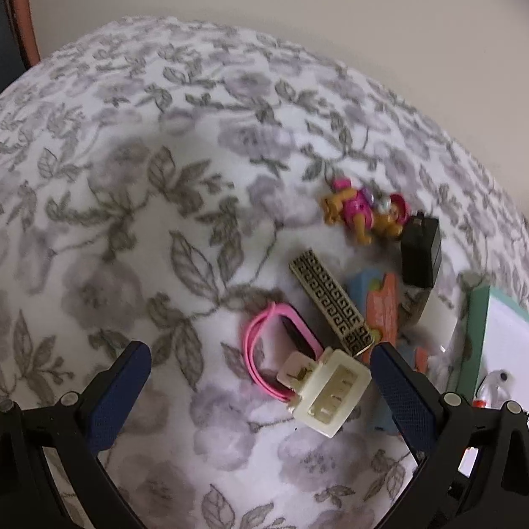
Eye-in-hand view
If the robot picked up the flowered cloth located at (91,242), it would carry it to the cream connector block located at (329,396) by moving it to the right in the frame.
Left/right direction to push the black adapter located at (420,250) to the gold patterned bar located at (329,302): left.
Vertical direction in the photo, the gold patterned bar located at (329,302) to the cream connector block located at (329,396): down.
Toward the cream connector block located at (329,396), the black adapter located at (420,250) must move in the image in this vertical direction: down.
